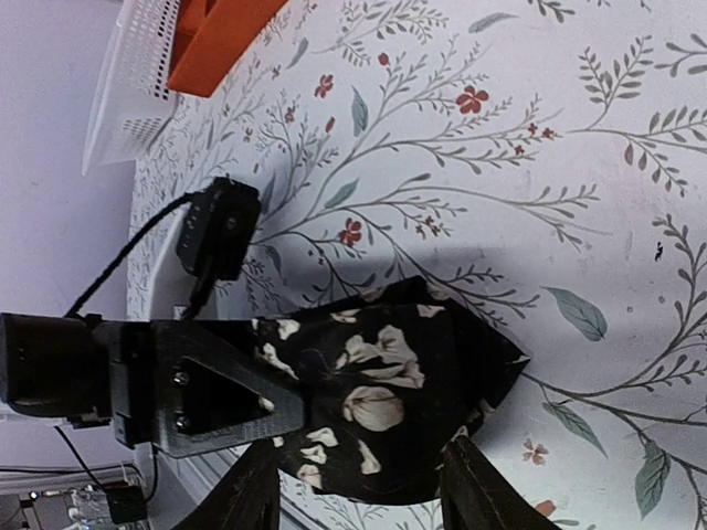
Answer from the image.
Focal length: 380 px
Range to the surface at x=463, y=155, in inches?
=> 6in.
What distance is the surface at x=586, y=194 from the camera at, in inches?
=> 4in.
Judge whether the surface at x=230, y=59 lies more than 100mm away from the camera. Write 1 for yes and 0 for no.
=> 1
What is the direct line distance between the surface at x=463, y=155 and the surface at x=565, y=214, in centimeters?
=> 5cm.
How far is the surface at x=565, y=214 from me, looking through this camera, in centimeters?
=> 12cm.
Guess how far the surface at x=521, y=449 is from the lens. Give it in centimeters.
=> 12cm.
